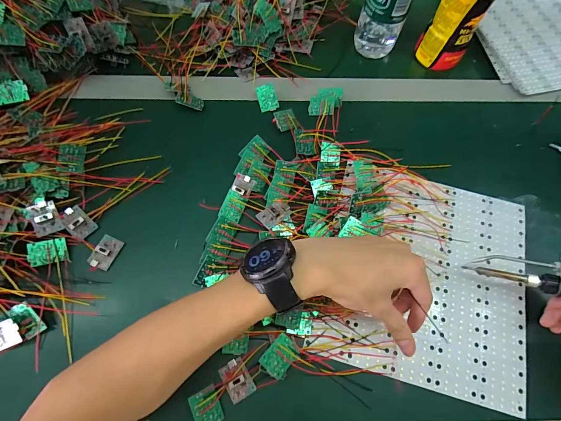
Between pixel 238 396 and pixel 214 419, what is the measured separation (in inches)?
1.13

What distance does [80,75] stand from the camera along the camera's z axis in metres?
0.449

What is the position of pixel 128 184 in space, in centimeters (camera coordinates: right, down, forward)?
(-18.8, -3.3, 39.3)

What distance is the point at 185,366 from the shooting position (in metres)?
0.255

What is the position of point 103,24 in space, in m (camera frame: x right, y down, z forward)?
(-0.246, -0.258, 0.441)

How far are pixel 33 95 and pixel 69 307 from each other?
0.936 feet

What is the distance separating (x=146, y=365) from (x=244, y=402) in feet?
0.415

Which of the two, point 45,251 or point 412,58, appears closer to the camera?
point 45,251

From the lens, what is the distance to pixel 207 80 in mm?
460

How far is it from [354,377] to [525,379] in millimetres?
177

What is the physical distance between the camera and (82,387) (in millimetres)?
248

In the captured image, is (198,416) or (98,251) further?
(98,251)

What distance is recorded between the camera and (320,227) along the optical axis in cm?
36.7

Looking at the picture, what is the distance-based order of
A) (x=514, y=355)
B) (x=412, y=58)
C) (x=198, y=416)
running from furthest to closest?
(x=412, y=58) > (x=514, y=355) > (x=198, y=416)

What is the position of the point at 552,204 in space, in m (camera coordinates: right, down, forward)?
(0.342, -0.008, 0.399)

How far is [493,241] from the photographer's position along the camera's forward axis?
383 mm

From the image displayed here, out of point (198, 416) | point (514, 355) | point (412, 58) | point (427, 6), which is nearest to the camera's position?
point (198, 416)

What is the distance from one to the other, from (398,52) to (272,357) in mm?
488

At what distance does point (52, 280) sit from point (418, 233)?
1.366 ft

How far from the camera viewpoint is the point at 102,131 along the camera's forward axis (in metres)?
0.413

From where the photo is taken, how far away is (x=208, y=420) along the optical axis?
303mm

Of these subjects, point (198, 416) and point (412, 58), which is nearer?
point (198, 416)

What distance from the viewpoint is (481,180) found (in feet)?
1.366
